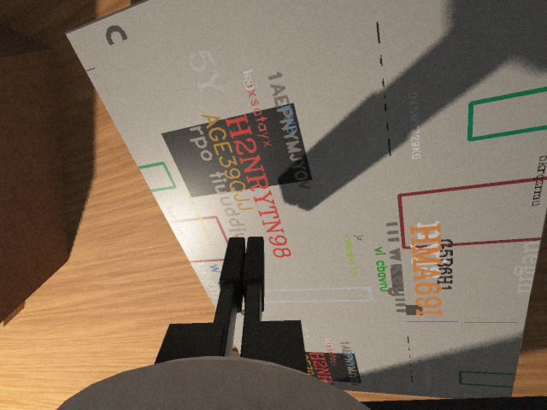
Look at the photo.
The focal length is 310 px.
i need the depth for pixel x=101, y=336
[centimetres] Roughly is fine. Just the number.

32

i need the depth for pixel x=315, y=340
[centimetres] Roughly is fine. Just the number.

18

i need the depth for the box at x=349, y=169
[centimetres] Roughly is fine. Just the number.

12

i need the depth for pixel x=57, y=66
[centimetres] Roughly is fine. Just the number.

16

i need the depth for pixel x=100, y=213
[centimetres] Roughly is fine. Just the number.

21

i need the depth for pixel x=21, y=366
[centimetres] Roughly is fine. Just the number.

41

